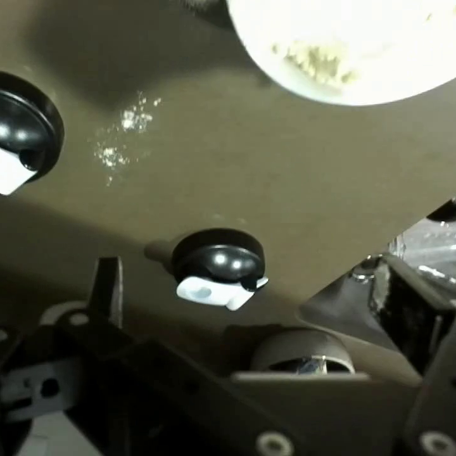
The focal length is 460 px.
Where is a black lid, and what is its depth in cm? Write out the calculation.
Pixel: (218, 248)
Endpoints: (171, 256), (266, 277)
Size in pixels = √((266 − 171)² + (277 − 256)²) = 97 px
Actual size ≈ 10.0 cm
Distance from the camera = focal length × actual size ÷ size in pixels = 460 × 10.0 ÷ 97 = 47.4 cm
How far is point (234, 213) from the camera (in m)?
0.44
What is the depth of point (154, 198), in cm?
42.4
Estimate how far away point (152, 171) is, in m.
0.40
